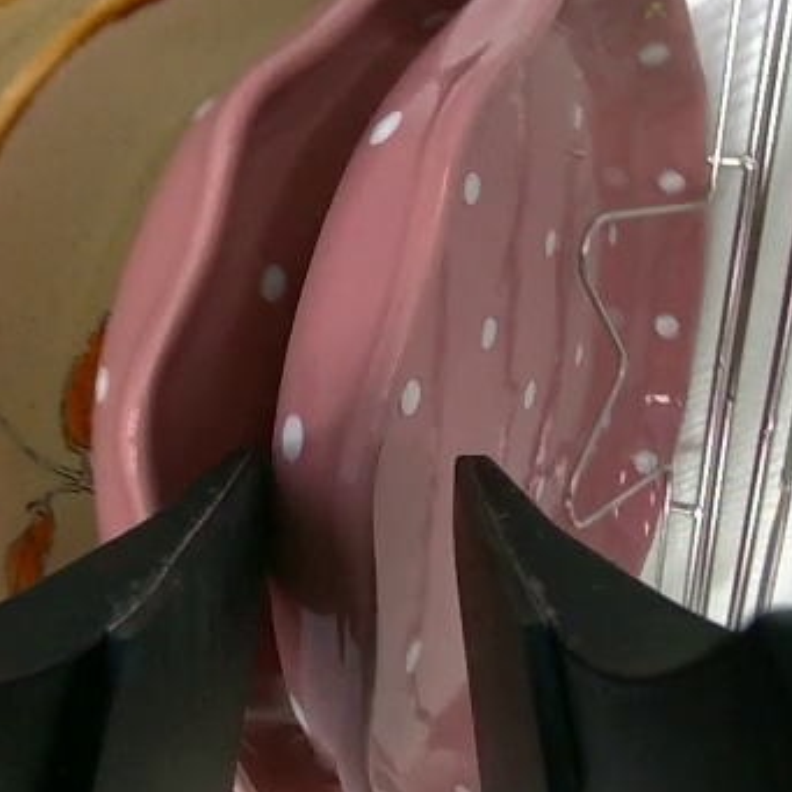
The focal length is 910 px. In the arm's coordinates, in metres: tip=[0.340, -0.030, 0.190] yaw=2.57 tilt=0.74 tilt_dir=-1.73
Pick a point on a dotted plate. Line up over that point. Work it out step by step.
Dotted plate: at (477, 379)
Where the gripper would land: (363, 470)
Error right in the picture ≈ 0.011 m
Error up in the picture ≈ 0.011 m
Picture right, in the arm's axes = (cos(yaw), sin(yaw)) = (cos(2.57), sin(2.57)) = (-0.841, 0.541)
Picture up, in the arm's axes = (-sin(yaw), cos(yaw)) = (-0.541, -0.841)
Move = error right × picture right + error up × picture up = 0.011 × (-0.841, 0.541) + 0.011 × (-0.541, -0.841) = (-0.015, -0.003) m
Target = tip + move = (0.340, -0.030) + (-0.015, -0.003) = (0.325, -0.033) m
Length of the move = √((-0.015)² + (-0.003)²) = 0.015 m
Lined up to begin with (within 0.02 m)? 0.015 < 0.02, so yes
